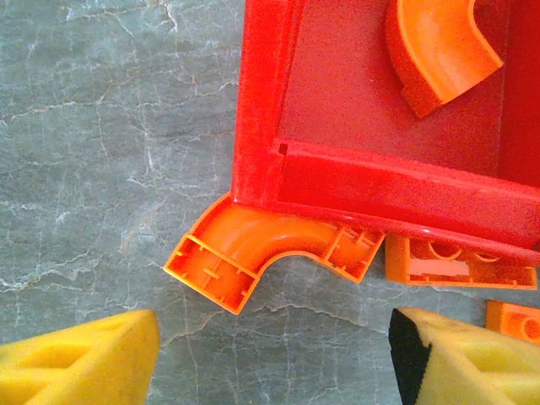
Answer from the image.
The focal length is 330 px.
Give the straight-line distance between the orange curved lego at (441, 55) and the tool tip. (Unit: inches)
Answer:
5.0 inches, roughly.
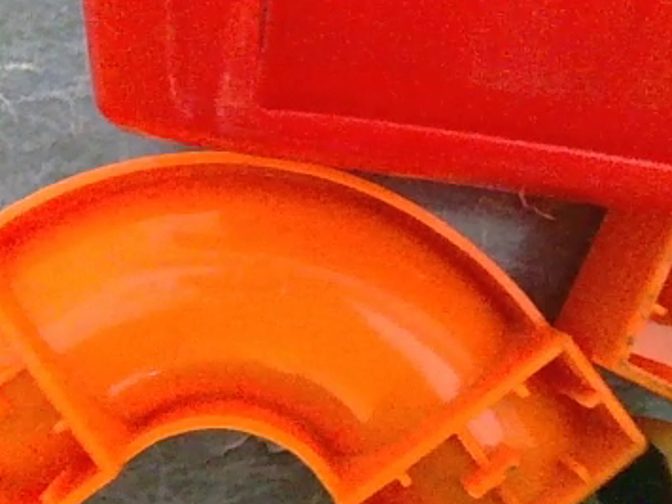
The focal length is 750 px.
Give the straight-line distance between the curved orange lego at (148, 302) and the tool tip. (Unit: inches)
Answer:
1.2 inches, roughly.
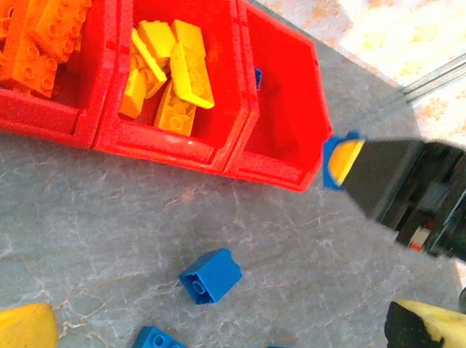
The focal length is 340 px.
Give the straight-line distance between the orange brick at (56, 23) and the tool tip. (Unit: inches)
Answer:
9.9 inches, roughly.
